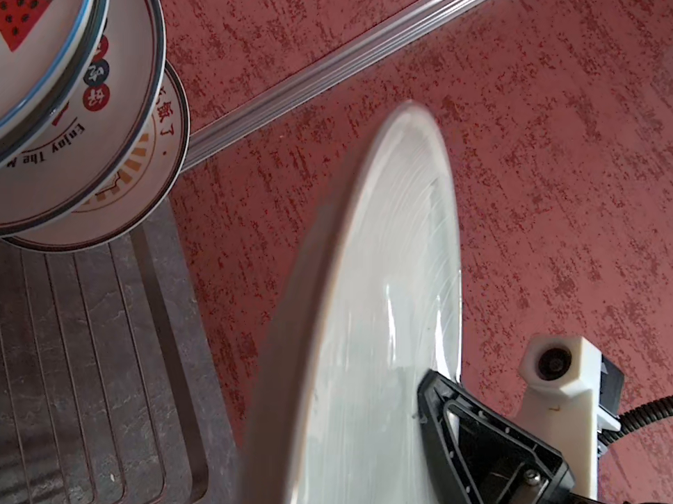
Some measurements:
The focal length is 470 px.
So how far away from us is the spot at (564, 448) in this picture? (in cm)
27
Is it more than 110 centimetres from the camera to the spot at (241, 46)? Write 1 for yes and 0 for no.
0
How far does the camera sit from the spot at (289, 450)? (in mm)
68
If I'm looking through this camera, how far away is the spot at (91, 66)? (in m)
0.28
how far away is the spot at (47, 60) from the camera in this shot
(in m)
0.20
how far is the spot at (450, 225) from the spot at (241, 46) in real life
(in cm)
56
